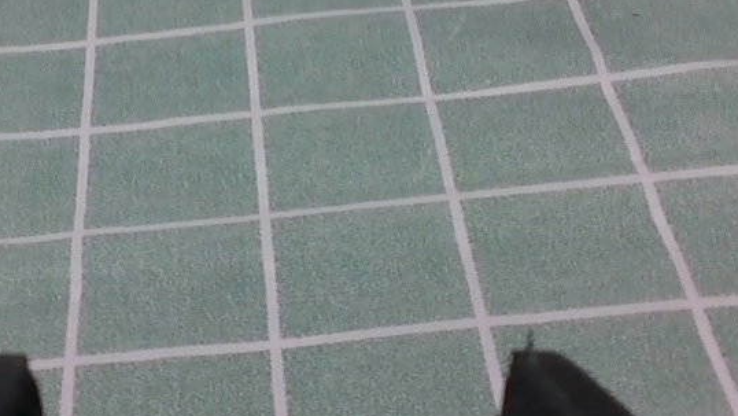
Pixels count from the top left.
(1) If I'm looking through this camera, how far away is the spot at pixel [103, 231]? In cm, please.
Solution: 30.6cm
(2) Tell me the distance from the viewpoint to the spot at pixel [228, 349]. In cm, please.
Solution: 28.1cm
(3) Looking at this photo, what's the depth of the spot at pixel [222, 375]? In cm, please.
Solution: 27.6cm
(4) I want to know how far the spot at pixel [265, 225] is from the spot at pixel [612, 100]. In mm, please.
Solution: 99mm
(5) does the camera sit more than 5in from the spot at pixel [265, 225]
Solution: yes
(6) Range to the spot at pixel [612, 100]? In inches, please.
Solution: 13.2in
